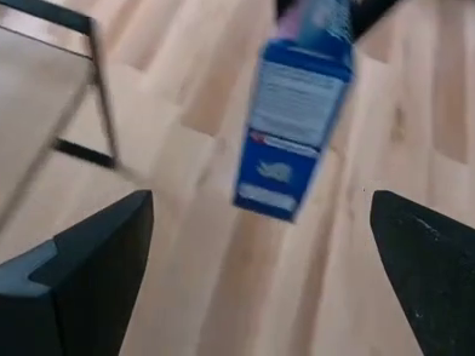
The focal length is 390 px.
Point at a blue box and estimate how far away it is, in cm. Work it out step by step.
Location: (305, 64)
Edge pixels: (255, 88), (339, 109)
Size in the image = sqrt((339 - 255)**2 + (109 - 88)**2) = 87 px
True size ~ 4.0 cm
Depth = focal length * true size / size in the image = 390 * 4.0 / 87 = 17.9 cm
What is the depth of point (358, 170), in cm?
39.5
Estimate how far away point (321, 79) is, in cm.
17.3
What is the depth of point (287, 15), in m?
0.19
